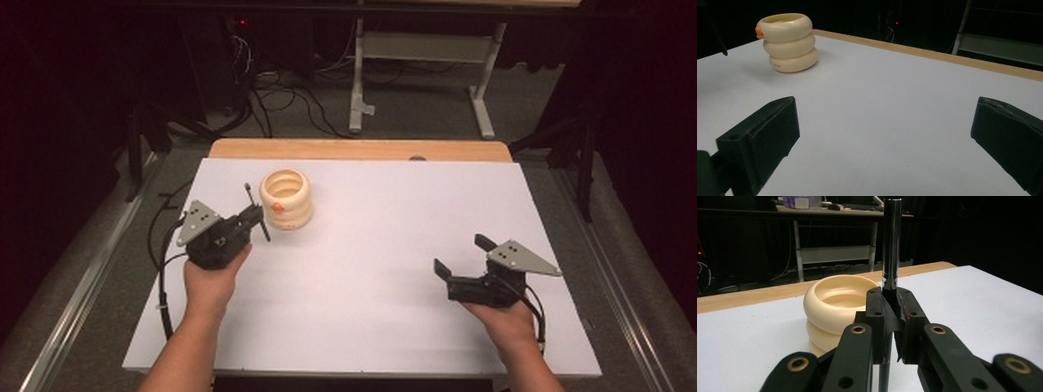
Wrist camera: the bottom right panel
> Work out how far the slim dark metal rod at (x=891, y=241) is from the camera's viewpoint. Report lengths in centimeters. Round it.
9 cm.
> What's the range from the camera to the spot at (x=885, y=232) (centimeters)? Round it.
9 cm.
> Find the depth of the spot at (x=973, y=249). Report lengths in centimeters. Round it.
124 cm.
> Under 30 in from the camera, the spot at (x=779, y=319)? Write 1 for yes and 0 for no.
1
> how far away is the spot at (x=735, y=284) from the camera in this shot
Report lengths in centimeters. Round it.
164 cm.
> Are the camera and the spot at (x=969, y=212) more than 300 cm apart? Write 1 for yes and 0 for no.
0
